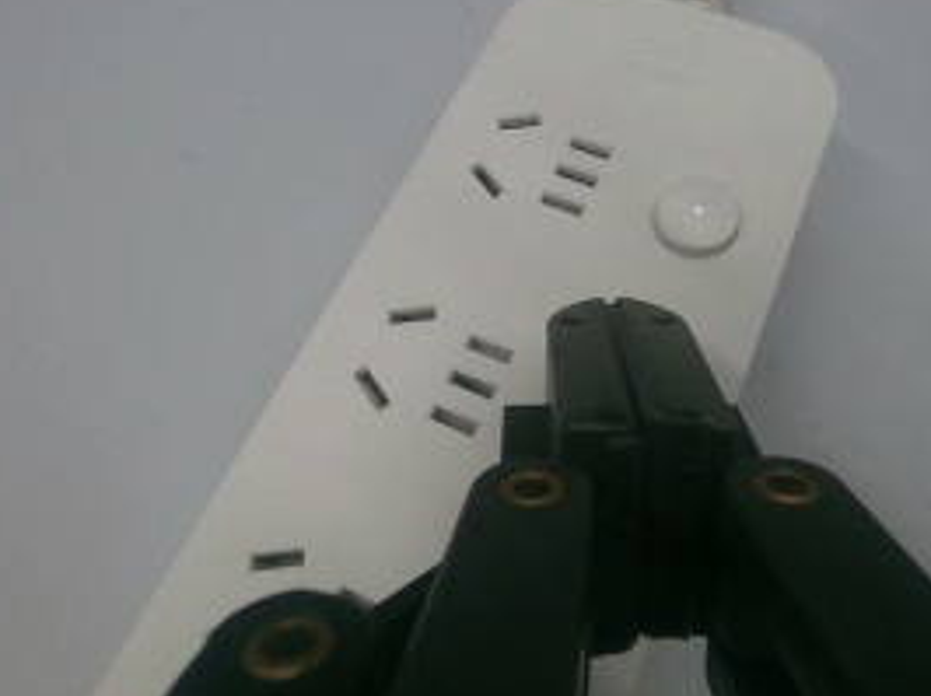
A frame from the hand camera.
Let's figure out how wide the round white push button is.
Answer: 0.6 in
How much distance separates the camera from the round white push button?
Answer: 5.0 in
